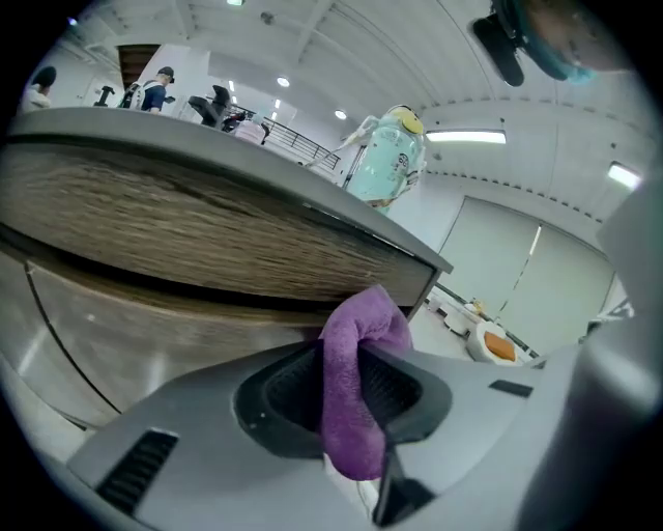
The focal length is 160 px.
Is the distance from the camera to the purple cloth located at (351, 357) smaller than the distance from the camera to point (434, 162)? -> Yes.
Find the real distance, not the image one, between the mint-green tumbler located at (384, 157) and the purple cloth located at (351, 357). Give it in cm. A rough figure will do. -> 23 cm.
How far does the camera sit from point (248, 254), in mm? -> 66 mm.
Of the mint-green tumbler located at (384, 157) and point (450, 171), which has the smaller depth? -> The mint-green tumbler located at (384, 157).
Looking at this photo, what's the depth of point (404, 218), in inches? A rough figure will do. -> 149 in.
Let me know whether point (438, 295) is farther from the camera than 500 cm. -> No.
